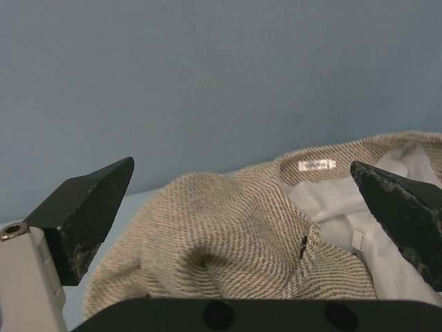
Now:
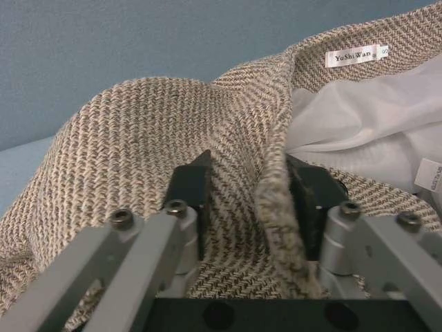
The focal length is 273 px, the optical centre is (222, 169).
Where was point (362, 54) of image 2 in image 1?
[321, 164]
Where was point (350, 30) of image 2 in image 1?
[312, 151]
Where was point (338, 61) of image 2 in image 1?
[306, 167]
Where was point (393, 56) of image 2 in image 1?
[339, 167]
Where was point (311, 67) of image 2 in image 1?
[290, 170]
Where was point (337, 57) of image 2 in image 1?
[305, 165]
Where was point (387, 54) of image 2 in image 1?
[335, 166]
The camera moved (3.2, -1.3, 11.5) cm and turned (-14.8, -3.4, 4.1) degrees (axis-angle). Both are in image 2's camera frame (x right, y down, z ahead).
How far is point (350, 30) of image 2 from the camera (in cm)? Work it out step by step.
In image 1: (312, 151)
Lens distortion: small
Corrected for the turn = (312, 151) rotated by (14.8, 3.4, -4.1) degrees = (332, 68)
Disparity in y = 68 - 30 = 38 px
Pixels from centre = 68 - 169 = -101 px
Depth = (focal length * move down - pixels from centre * move ahead) / disparity = (273 * (-1.3) - (-101) * 11.5) / 38 = (-354.9 - (-1161.5)) / 38 = 806.6 / 38 = 21.2 cm
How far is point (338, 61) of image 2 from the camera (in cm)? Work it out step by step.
In image 1: (306, 167)
Lens distortion: small
Corrected for the turn = (306, 167) rotated by (14.8, 3.4, -4.1) degrees = (325, 87)
Disparity in y = 87 - 61 = 26 px
Pixels from centre = 87 - 169 = -82 px
Depth = (focal length * move down - pixels from centre * move ahead) / disparity = (273 * (-1.3) - (-82) * 11.5) / 26 = (-354.9 - (-943)) / 26 = 588.1 / 26 = 22.6 cm
